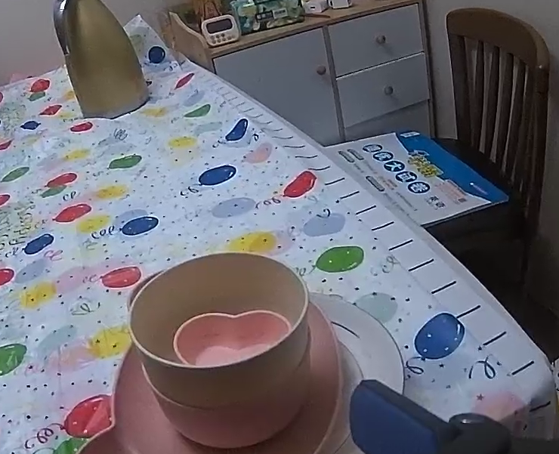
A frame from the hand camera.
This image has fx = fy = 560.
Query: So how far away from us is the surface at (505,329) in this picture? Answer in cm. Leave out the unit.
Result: 42.5
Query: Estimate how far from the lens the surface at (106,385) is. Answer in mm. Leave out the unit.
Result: 443
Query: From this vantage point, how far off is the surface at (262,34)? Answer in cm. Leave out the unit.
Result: 122.0
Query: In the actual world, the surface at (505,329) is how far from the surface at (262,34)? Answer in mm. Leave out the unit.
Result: 969
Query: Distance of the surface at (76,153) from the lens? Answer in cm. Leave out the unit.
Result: 89.0
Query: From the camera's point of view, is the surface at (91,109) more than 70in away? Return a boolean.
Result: false
